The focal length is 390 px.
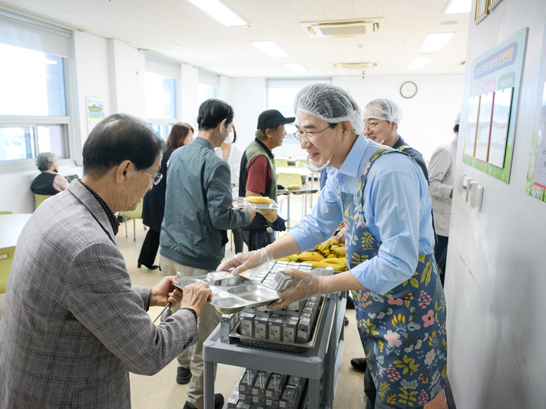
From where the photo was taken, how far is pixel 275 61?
8.71m

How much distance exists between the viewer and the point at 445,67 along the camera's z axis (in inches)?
374

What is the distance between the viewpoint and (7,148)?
193 inches

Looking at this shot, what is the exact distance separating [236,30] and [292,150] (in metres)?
6.62

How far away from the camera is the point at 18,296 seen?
956mm

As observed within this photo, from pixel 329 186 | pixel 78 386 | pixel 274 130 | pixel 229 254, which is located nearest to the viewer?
pixel 78 386

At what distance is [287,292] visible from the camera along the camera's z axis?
1265 millimetres

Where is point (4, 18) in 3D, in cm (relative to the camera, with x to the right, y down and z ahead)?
(-319, -221, 460)

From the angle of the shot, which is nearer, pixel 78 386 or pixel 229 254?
pixel 78 386

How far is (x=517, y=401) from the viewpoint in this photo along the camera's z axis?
4.07ft

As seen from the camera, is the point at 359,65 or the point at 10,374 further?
the point at 359,65

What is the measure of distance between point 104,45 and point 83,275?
6.51 metres

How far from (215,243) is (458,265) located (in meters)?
1.35

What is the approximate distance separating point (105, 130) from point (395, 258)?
2.94 feet

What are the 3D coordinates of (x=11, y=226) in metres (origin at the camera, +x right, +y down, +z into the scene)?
(-2.19, 0.19, 3.24)

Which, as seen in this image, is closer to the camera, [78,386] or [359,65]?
[78,386]

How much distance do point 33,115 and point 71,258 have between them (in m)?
5.32

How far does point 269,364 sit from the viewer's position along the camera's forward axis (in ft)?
4.70

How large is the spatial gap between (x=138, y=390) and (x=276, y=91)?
1081 centimetres

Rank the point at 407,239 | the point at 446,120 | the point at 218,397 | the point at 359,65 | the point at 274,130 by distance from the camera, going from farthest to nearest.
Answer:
the point at 446,120
the point at 359,65
the point at 274,130
the point at 218,397
the point at 407,239

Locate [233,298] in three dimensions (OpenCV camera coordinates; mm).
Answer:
(-135, 316, 1324)

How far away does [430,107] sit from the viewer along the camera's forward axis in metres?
11.1

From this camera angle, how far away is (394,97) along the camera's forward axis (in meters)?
11.3
